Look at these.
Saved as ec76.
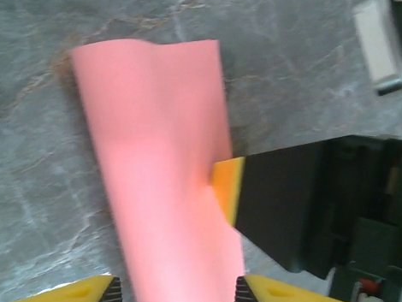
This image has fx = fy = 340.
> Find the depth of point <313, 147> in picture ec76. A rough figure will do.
Its depth is about 6 inches.
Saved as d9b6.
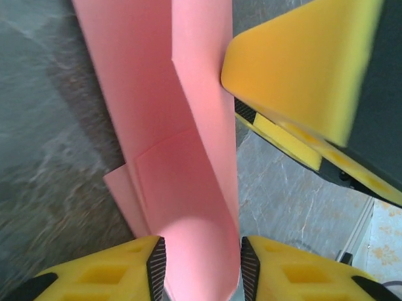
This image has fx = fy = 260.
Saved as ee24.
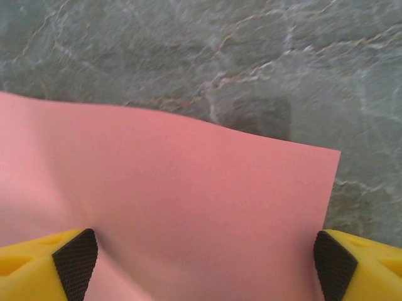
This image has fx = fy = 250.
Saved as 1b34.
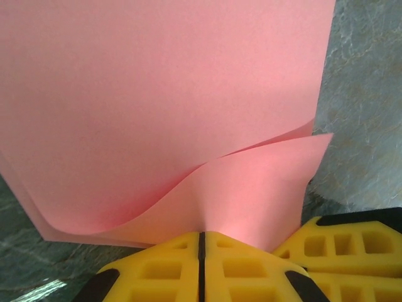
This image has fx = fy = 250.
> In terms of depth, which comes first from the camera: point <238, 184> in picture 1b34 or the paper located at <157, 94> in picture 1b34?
Closer: the paper located at <157, 94> in picture 1b34
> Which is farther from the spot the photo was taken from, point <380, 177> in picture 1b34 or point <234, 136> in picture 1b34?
That's point <380, 177> in picture 1b34.
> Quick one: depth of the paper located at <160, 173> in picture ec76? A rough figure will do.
I'd say 7 inches.
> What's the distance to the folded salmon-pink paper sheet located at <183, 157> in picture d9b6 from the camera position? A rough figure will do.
Roughly 4 inches.
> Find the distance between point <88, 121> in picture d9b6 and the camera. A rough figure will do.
I'd estimate 3 inches.
